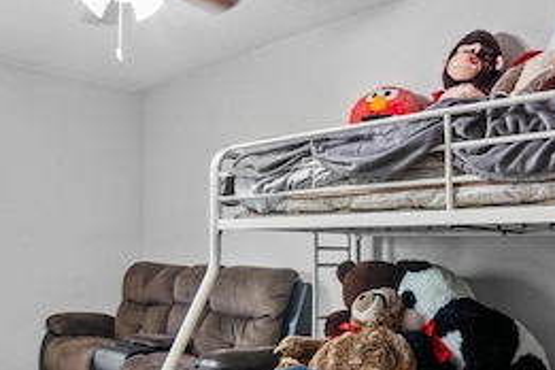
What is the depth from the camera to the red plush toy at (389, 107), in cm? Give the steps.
Edge pixels: (348, 113), (431, 99)
Real span parallel to the image plane ≈ 36.3 cm
Apparent span = √((431 − 348)² + (113 − 99)²) = 84 px
Focal length ≈ 590 px
Distance from the camera = focal length × real span / apparent span = 590 × 36.3 / 84 = 255.0 cm
